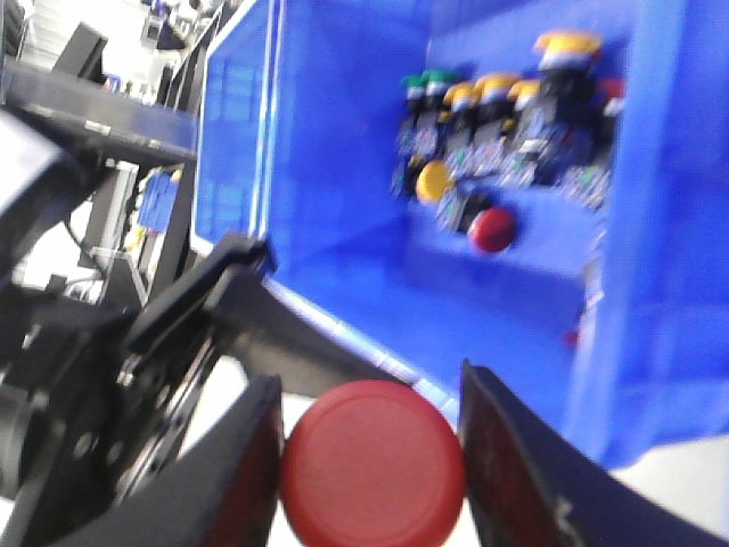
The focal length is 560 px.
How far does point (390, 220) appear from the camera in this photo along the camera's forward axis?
0.576 meters

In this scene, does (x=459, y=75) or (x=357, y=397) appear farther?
(x=459, y=75)

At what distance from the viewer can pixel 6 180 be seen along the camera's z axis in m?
0.142

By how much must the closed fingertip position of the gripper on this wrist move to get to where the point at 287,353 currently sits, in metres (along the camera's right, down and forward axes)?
(-0.026, -0.003, 0.058)

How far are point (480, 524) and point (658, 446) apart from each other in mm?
128

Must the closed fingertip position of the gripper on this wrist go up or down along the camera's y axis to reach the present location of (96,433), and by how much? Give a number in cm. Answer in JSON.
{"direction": "down", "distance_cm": 2.0}

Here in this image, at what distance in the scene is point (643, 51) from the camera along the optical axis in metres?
0.174

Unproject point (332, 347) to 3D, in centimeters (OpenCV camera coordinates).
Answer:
(-1.1, 2.6, 17.0)

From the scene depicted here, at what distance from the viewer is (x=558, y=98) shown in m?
0.351

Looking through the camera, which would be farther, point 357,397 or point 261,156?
point 261,156

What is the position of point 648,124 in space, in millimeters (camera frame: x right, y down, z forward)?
(87, -43, 176)

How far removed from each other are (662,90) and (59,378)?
196 mm

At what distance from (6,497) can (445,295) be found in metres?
0.379

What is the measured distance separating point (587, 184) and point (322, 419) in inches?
11.87

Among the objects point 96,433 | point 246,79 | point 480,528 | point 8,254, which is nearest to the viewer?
point 480,528

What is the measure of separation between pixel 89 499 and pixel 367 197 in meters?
0.430

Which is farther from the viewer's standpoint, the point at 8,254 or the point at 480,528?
the point at 8,254

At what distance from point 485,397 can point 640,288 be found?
4.17 inches

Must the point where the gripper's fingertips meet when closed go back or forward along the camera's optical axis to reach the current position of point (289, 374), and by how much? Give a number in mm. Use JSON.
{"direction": "forward", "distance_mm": 62}

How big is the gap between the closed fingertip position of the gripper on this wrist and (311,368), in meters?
0.058

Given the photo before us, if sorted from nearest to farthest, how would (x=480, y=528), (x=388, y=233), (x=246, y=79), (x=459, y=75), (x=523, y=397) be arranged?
(x=480, y=528)
(x=523, y=397)
(x=459, y=75)
(x=388, y=233)
(x=246, y=79)

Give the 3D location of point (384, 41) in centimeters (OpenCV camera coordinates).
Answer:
(1.6, -22.2, 56.6)

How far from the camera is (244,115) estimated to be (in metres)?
0.856

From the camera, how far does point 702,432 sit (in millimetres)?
208

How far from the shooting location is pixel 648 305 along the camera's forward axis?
18.3cm

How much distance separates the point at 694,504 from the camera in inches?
11.31

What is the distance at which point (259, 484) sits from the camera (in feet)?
0.301
